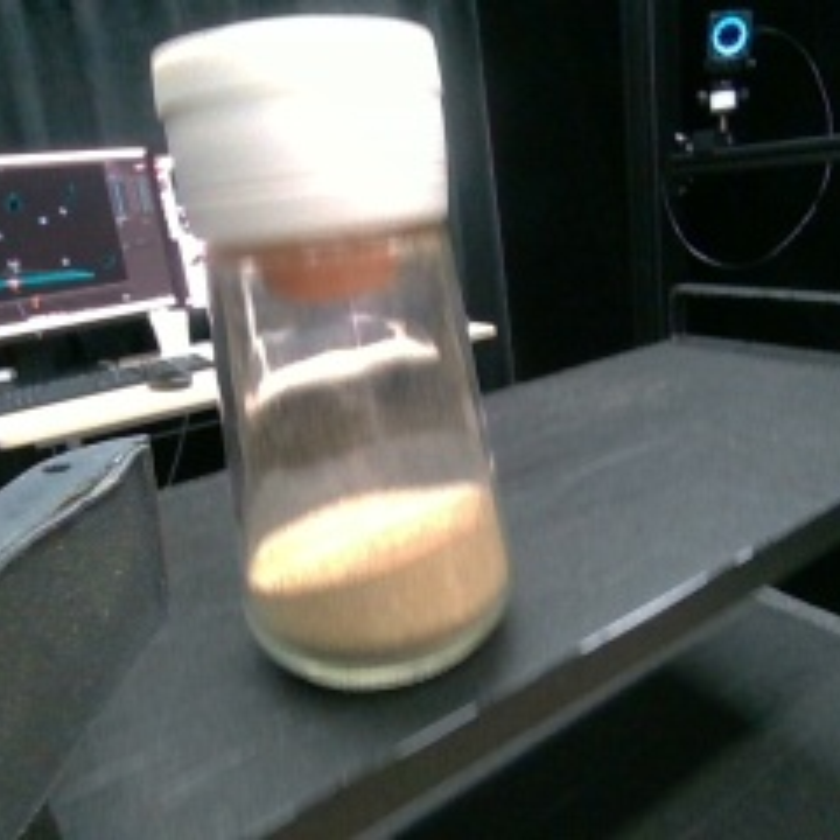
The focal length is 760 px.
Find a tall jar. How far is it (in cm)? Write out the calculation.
Pixel: (344, 404)
Edges: (217, 369), (466, 333)
Apparent size = sqrt((466 - 217)**2 + (369 - 333)**2) = 252 px
Real size ~ 5.1 cm
Distance = focal length * real size / apparent size = 760 * 5.1 / 252 = 15.4 cm
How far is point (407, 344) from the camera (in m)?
0.147
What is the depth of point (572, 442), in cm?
30.1
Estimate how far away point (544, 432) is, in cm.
31.7
